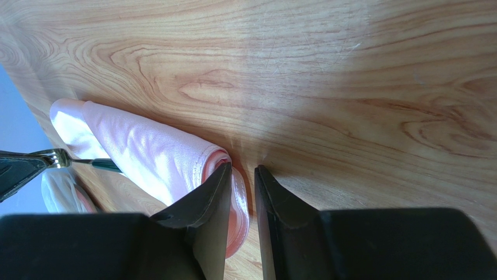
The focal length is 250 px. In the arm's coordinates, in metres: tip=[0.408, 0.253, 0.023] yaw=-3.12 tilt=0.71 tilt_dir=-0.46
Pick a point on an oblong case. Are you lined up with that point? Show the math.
Oblong case: pixel (151, 152)
Where the gripper would land if lowered vertically: (250, 162)
Error right in the picture ≈ -0.077 m
Error up in the picture ≈ -0.014 m, ignoring height (the point only appears above the landing spot because of the viewpoint)
Picture right, in the arm's axes = (cos(yaw), sin(yaw)) = (cos(-3.12), sin(-3.12)) = (-1.000, -0.022)
Picture up, in the arm's axes = (-sin(yaw), cos(yaw)) = (0.022, -1.000)
Move = error right * picture right + error up * picture up = -0.077 * (-1.000, -0.022) + (-0.014) * (0.022, -1.000) = (0.077, 0.016) m
New position = tip + move = (0.408, 0.253) + (0.077, 0.016) = (0.485, 0.269) m
Length of the move = sqrt(0.077^2 + 0.016^2) = 0.079 m
Lined up (within 0.02 m)? 0.079 >= 0.02, so no
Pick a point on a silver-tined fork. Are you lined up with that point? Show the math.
Silver-tined fork: pixel (56, 157)
Where the gripper would land if lowered vertically: (250, 162)
Error right in the picture ≈ -0.255 m
Error up in the picture ≈ -0.082 m
Picture right, in the arm's axes = (cos(yaw), sin(yaw)) = (cos(-3.12), sin(-3.12)) = (-1.000, -0.022)
Picture up, in the arm's axes = (-sin(yaw), cos(yaw)) = (0.022, -1.000)
Move = error right * picture right + error up * picture up = -0.255 * (-1.000, -0.022) + (-0.082) * (0.022, -1.000) = (0.253, 0.088) m
New position = tip + move = (0.408, 0.253) + (0.253, 0.088) = (0.661, 0.341) m
Length of the move = sqrt(0.253^2 + 0.088^2) = 0.268 m
Lined up (within 0.02 m)? 0.268 >= 0.02, so no
